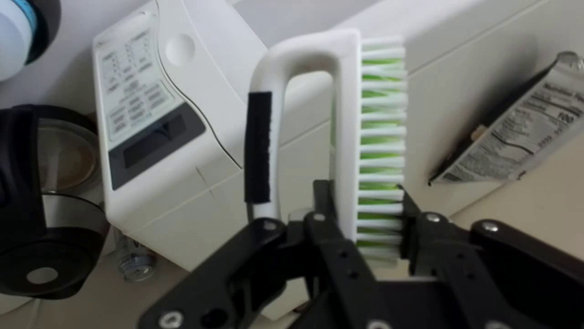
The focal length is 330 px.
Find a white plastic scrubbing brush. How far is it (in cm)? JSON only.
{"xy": [362, 62], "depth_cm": 13.8}
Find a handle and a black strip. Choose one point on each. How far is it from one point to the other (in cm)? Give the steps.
Handle: at (319, 51), depth ≈ 13.6 cm
Black strip: at (256, 162), depth ≈ 14.1 cm
Gap in the image plane ≈ 5.2 cm
Depth gap = 14.1 − 13.6 = 0.5 cm
Distance = √(gap in the image plane² + depth gap²) = √(5.2² + 0.5²) = 5.2 cm
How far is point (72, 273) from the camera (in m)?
0.386
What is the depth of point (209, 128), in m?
0.251
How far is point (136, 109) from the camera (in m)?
0.294
